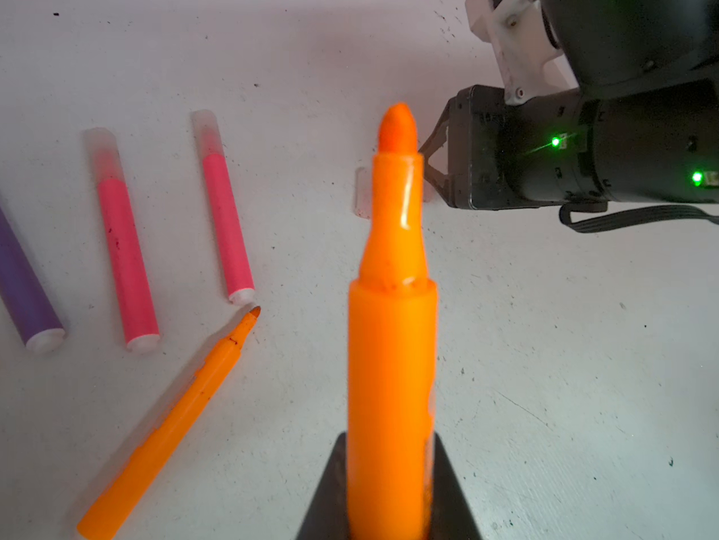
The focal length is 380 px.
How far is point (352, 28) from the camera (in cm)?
38.8
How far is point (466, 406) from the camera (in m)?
0.265
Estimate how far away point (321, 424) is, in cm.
22.6
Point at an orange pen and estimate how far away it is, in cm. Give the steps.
Pixel: (393, 377)
Endpoints: (348, 345), (435, 346)
Size in the image = √((435 − 348)² + (346 − 345)²) = 87 px
True size ≈ 1.4 cm
Depth = focal length × true size ÷ size in the image = 380 × 1.4 ÷ 87 = 6.1 cm
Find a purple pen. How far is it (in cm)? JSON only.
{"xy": [17, 285], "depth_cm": 19.0}
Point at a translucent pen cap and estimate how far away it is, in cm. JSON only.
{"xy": [203, 121], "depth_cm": 27.2}
